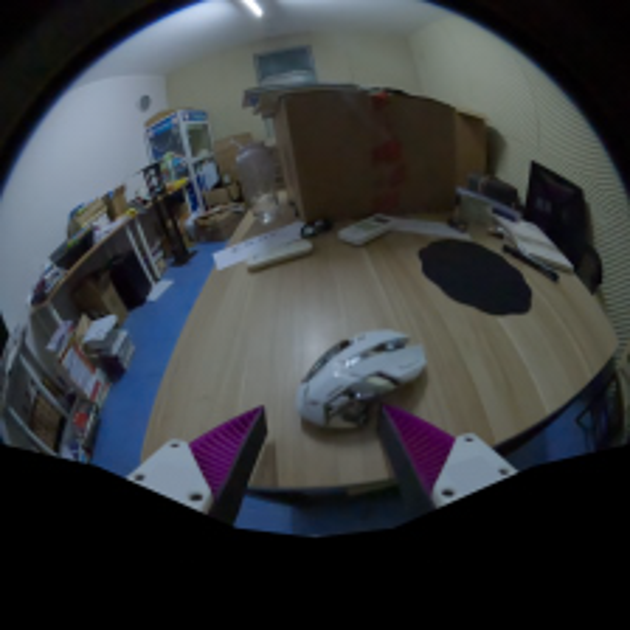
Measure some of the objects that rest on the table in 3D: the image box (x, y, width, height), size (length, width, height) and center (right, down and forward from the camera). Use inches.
1. white computer mouse: [295, 329, 130, 99]; [4.8, 2.5, 1.5]; [1.6, 2.2, 8.2] in

